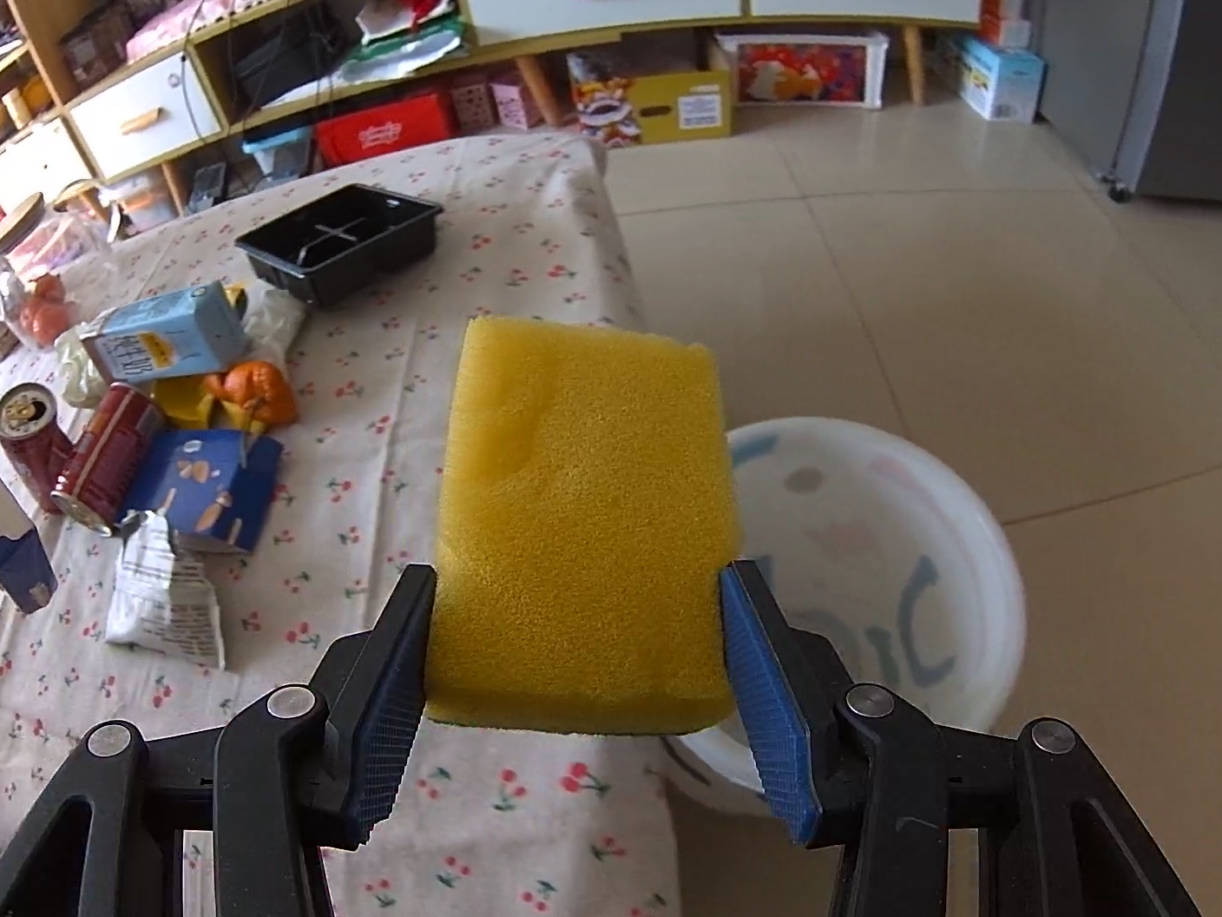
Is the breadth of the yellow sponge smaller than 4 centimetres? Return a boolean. False
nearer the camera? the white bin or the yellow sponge The yellow sponge
